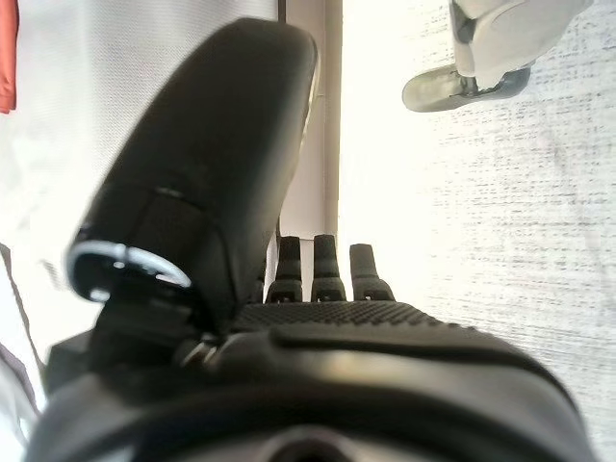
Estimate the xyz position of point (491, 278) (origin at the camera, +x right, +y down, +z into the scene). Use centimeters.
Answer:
(42.8, 10.3, 60.2)

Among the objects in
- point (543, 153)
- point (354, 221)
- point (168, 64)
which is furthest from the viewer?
point (354, 221)

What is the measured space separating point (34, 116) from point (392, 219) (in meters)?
0.683

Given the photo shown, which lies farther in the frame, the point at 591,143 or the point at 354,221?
the point at 354,221

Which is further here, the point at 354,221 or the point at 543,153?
the point at 354,221

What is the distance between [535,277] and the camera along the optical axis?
0.566 meters

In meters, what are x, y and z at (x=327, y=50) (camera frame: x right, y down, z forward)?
(0.071, -0.295, 0.481)

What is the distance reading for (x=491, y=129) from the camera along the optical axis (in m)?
0.548

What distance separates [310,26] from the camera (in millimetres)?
461

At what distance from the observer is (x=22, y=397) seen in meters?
0.630

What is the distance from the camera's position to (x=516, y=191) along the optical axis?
1.805ft

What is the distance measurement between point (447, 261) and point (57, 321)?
31.98 inches

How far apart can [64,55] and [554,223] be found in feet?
2.721

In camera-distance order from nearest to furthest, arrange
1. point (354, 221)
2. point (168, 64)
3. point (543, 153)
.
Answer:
point (168, 64)
point (543, 153)
point (354, 221)

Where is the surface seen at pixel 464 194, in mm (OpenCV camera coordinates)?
(366, -70, 594)

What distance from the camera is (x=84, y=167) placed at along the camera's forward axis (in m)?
0.420

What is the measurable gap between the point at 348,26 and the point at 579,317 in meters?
0.747

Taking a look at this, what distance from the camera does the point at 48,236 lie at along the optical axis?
0.495m

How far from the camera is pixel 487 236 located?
58.9cm

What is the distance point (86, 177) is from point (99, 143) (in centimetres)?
5.9

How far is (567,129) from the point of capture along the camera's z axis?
1.625ft

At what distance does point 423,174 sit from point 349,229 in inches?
8.19

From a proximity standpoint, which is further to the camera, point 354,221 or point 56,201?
point 354,221
